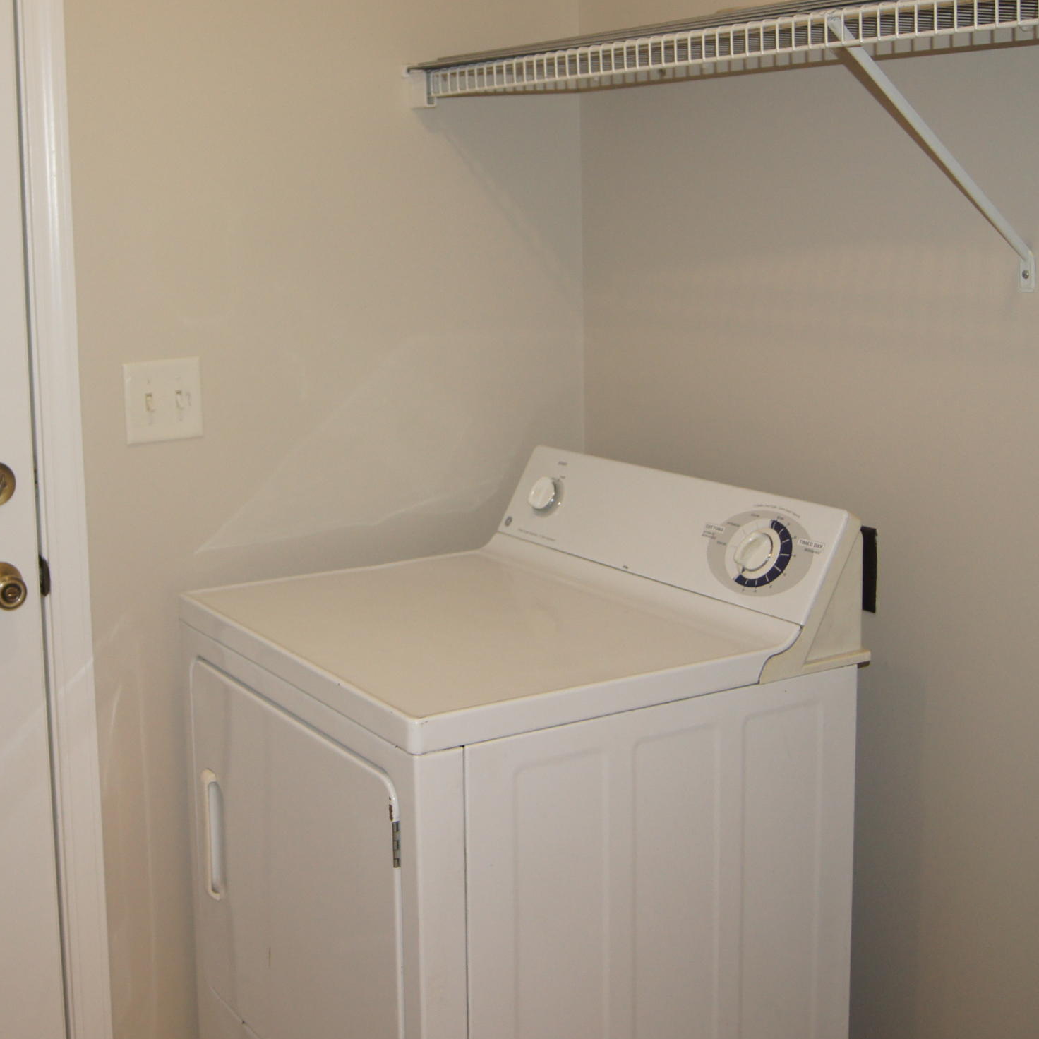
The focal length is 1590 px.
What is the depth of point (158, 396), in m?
2.248
